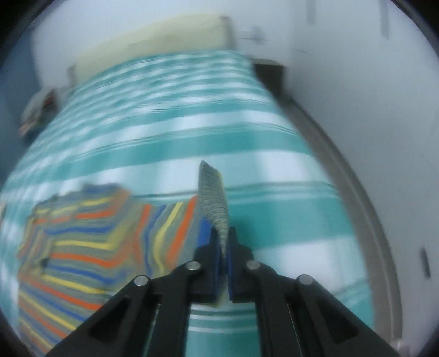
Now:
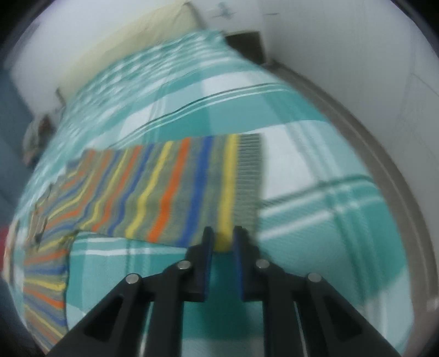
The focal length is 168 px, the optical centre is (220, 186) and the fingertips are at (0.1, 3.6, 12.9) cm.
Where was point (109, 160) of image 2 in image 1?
[150, 216]
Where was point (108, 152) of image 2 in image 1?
[147, 206]
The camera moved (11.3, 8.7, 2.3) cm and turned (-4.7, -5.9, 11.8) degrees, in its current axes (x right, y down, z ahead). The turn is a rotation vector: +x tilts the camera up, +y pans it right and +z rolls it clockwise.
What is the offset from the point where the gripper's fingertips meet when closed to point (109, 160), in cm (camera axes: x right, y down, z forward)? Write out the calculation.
Same point in image 1: (150, 216)
Lens distortion: too large to triangulate
Estimated depth ≈ 22.6 cm
Right of the camera ≈ -17.9 cm
Down from the camera ≈ -4.2 cm
From the fingertips = (right, down, depth) − fingertips = (-17.9, -4.2, 22.6) − (0.1, 3.6, 12.9) = (-18.0, -7.8, 9.7) cm
Between the fingers? no
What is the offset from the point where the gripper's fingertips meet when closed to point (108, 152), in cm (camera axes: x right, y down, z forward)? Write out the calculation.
Same point in image 1: (147, 206)
Lens distortion: too large to triangulate
Estimated depth ≈ 23.8 cm
Right of the camera ≈ -19.4 cm
Down from the camera ≈ -5.9 cm
From the fingertips = (right, down, depth) − fingertips = (-19.4, -5.9, 23.8) − (0.1, 3.6, 12.9) = (-19.5, -9.5, 10.9) cm
Between the fingers? no
